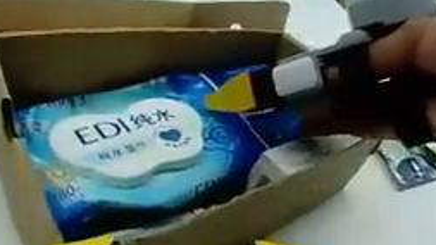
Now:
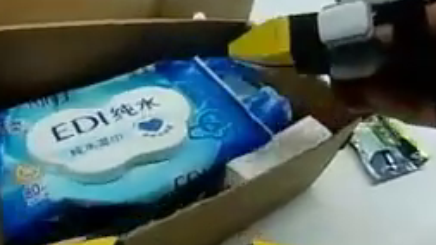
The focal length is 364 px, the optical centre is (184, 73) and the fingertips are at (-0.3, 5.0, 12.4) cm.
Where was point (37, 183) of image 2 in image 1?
[70, 185]
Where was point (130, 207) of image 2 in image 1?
[154, 211]
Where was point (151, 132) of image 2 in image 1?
[172, 142]
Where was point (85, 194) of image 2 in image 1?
[117, 196]
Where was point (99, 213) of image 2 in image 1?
[126, 215]
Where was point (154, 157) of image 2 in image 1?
[176, 165]
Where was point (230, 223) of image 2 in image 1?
[252, 227]
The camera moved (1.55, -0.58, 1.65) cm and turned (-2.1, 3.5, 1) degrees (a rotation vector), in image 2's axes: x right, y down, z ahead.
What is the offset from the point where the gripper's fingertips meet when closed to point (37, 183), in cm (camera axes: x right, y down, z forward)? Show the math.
Match in image 1: (70, 185)
Lens distortion: too large to triangulate
Depth ≈ 17.8 cm
Right of the camera ≈ -7.9 cm
Down from the camera ≈ 5.9 cm
From the fingertips = (right, down, depth) − fingertips = (-7.9, 5.9, 17.8) − (-0.3, 5.0, 12.4) = (-7.6, 0.9, 5.4) cm
Would the fingertips close on that exact spot? no
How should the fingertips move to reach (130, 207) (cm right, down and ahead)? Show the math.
Match in image 1: (154, 211)
Lens distortion: too large to triangulate
Depth ≈ 18.9 cm
Right of the camera ≈ -3.0 cm
Down from the camera ≈ 7.4 cm
From the fingertips = (right, down, depth) − fingertips = (-3.0, 7.4, 18.9) − (-0.3, 5.0, 12.4) = (-2.7, 2.4, 6.5) cm
Would the fingertips close on that exact spot? no
